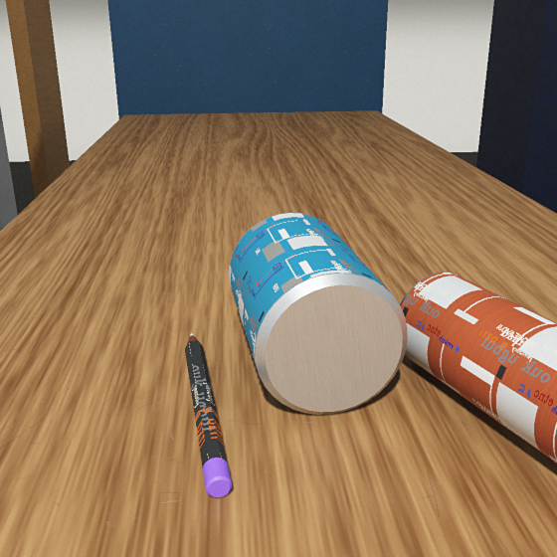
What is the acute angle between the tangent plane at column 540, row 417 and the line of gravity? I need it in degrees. 5
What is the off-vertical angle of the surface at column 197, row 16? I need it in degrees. 0
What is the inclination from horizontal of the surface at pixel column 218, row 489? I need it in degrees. 90
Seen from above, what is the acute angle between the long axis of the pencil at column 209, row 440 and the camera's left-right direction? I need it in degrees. 78
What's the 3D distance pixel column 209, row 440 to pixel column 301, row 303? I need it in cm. 7
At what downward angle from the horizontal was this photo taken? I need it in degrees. 22
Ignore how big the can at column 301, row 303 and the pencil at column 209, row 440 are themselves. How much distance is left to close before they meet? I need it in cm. 3
